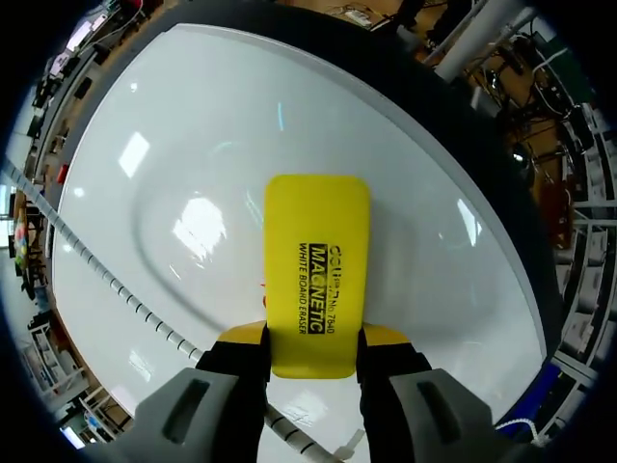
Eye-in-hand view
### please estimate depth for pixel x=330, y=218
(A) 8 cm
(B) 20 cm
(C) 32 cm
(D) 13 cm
A

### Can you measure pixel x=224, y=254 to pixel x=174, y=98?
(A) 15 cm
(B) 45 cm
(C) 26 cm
A

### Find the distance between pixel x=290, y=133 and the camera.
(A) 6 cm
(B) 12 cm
B

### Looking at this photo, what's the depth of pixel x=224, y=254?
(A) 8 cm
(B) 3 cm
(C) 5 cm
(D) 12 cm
D

